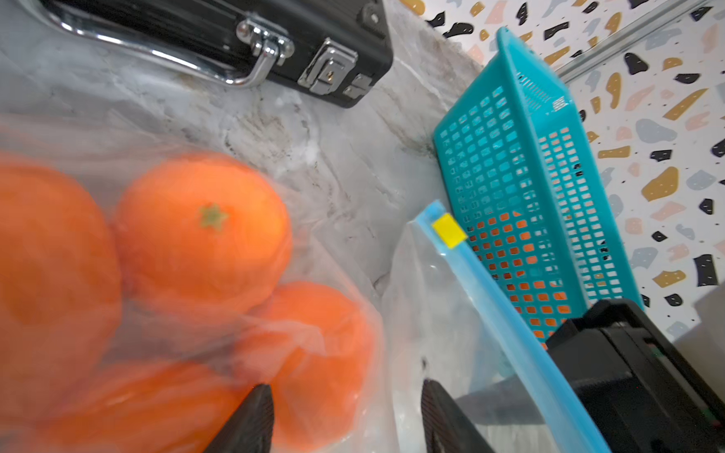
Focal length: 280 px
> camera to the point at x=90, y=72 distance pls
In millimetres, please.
135
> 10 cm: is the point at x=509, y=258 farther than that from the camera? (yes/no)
yes
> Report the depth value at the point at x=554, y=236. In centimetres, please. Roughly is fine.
24
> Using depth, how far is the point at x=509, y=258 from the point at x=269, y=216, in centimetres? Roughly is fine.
23
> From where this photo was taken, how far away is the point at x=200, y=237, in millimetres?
112
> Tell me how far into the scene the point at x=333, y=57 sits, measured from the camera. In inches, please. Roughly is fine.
7
